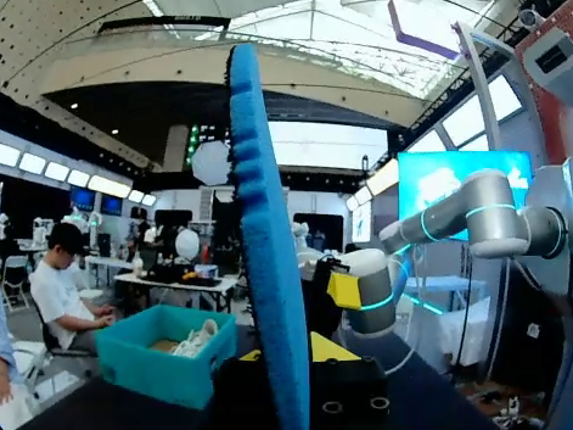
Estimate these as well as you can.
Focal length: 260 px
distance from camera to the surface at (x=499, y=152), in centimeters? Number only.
128

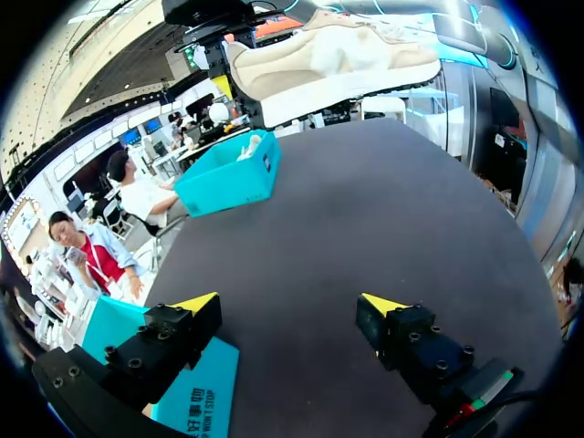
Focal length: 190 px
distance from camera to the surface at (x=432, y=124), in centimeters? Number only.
146

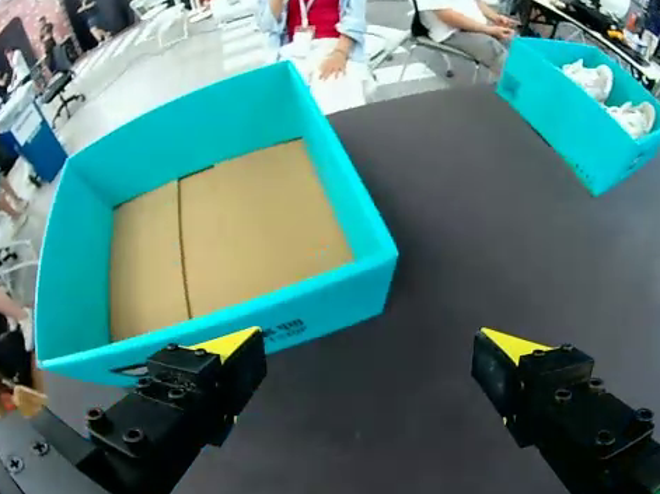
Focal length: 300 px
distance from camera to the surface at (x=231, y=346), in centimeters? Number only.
10

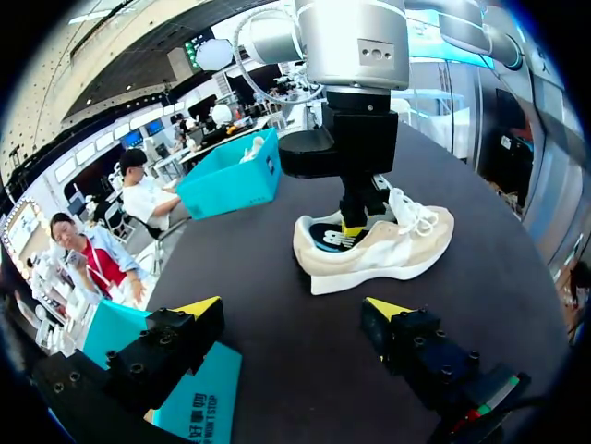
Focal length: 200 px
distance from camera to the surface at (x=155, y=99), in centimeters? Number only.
486

